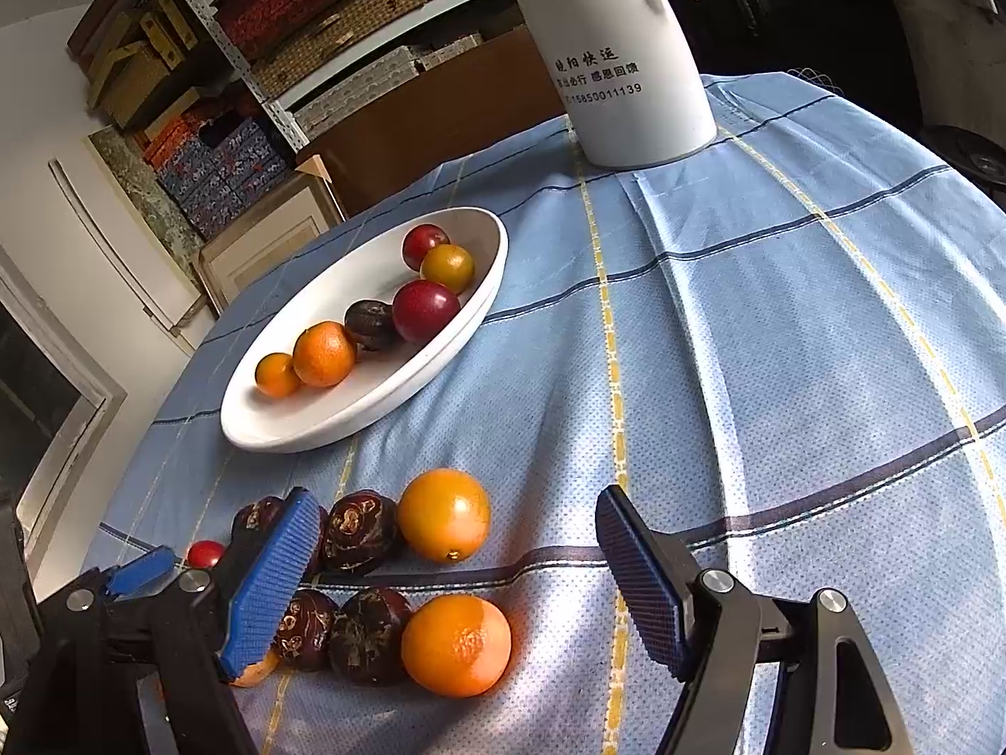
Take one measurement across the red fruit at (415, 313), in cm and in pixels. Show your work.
True span ~ 3.8 cm
Endpoints: (397, 332), (443, 286)
Span in the image = sqrt((443 - 397)**2 + (332 - 286)**2) = 65 px
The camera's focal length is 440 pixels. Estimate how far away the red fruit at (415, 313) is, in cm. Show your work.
Distance = focal length * true span / span in the image = 440 * 3.8 / 65 = 25.7 cm
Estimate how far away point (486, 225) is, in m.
0.310
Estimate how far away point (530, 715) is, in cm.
11.3
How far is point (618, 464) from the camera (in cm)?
16.7
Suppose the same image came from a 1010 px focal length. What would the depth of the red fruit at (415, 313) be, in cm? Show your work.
Distance = focal length * true span / span in the image = 1010 * 3.8 / 65 = 59.0 cm
